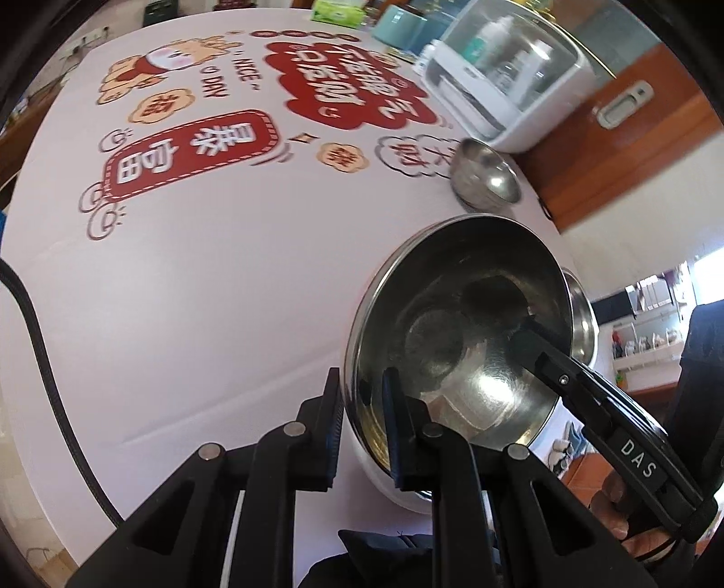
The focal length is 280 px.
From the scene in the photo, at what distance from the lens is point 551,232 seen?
1.393 feet

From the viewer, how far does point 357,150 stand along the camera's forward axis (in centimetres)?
29.5

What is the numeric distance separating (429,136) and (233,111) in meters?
0.28

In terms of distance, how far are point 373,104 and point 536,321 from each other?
386 millimetres

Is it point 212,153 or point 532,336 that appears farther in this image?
point 212,153

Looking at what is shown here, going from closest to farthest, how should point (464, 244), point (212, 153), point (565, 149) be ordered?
1. point (464, 244)
2. point (212, 153)
3. point (565, 149)

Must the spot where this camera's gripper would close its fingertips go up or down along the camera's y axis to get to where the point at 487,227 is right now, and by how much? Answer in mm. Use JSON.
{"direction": "up", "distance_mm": 70}

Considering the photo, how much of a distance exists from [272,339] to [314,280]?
6.0 centimetres

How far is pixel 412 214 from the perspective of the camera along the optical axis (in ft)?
0.96

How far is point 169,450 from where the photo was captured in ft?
0.49

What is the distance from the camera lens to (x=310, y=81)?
1.031ft

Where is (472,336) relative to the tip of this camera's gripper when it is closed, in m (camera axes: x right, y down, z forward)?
(0.061, -0.019, 0.013)

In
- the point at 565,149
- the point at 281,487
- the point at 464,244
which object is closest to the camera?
the point at 281,487

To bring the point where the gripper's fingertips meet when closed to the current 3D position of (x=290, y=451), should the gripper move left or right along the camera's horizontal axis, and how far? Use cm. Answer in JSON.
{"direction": "left", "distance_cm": 1.9}

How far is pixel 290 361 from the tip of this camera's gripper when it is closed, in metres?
0.09

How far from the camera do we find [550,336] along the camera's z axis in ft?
0.41

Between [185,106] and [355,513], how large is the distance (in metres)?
0.48

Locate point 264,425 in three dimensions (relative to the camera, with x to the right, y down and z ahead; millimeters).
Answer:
(-71, 87, 183)

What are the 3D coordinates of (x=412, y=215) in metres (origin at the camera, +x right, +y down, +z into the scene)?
(0.057, -0.101, 0.292)

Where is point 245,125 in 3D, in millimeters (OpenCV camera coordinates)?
(-132, -210, 252)

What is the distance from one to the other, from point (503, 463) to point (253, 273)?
21.0 cm

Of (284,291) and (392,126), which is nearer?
(284,291)

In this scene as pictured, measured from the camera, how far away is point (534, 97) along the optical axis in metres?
0.27

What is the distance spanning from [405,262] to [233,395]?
156 mm

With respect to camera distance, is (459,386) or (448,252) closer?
(448,252)

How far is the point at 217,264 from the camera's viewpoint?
0.667ft

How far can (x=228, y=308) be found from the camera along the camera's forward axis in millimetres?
198
